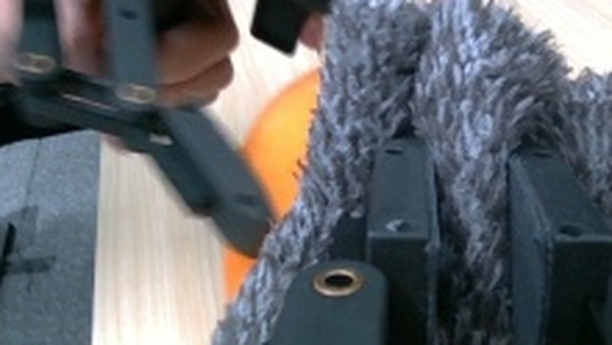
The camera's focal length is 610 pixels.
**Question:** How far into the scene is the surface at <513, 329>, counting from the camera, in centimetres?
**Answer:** That's 8.2 centimetres.

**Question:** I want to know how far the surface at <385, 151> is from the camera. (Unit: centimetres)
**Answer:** Roughly 9.1 centimetres from the viewpoint.

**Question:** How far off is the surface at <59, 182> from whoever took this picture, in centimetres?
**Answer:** That's 159.2 centimetres.

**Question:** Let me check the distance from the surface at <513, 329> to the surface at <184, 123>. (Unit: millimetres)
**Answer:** That's roughly 97 millimetres.

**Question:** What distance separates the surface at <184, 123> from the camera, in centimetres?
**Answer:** Its depth is about 15.2 centimetres.

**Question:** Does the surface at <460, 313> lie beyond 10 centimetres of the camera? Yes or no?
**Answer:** no

